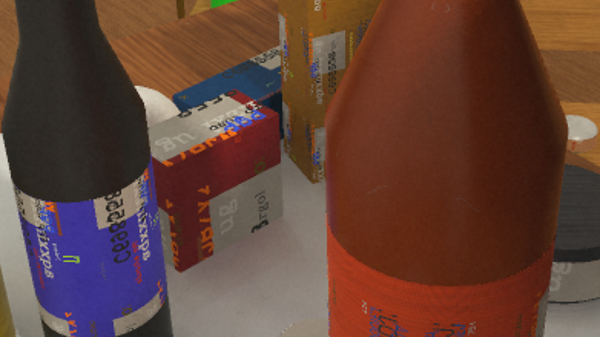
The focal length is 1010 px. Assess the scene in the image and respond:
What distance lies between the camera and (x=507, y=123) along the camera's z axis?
0.290 meters

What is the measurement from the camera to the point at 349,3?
0.560 m

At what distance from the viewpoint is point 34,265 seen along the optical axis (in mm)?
444

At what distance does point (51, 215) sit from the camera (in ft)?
1.368

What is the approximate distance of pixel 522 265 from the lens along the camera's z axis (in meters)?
0.316

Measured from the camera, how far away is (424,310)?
318mm

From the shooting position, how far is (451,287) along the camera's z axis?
0.312m
